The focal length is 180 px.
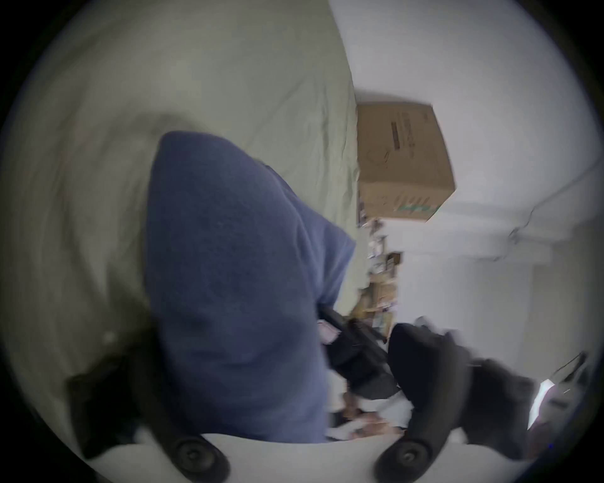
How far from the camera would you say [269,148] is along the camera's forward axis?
0.131 metres

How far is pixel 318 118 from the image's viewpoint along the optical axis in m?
0.223

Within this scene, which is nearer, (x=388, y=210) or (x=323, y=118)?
(x=323, y=118)

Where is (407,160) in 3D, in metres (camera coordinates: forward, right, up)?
(0.693, 0.493, 0.384)

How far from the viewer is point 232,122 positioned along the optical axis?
8.9 centimetres

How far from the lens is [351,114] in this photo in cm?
57.9

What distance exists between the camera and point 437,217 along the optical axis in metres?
2.099

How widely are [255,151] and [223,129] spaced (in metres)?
0.033

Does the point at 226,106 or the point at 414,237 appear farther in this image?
the point at 414,237

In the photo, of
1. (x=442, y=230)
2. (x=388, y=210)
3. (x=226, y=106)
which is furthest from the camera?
(x=442, y=230)

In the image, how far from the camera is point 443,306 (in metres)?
2.410

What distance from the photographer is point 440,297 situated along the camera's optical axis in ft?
8.106

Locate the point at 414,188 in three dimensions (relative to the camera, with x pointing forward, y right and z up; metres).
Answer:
(0.696, 0.513, 0.246)

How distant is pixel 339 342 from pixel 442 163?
92.0cm

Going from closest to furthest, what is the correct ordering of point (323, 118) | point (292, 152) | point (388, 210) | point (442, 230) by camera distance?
point (292, 152)
point (323, 118)
point (388, 210)
point (442, 230)

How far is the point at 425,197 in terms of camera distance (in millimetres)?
738

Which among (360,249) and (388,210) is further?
(388,210)

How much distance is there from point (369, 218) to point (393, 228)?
192.1 centimetres

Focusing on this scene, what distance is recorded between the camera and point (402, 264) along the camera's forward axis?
283.9cm

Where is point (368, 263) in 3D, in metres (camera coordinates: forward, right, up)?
(0.798, 0.310, -0.097)

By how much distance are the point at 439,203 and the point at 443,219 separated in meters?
1.946

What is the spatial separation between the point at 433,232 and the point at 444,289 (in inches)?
41.90

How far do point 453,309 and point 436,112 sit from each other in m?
3.239
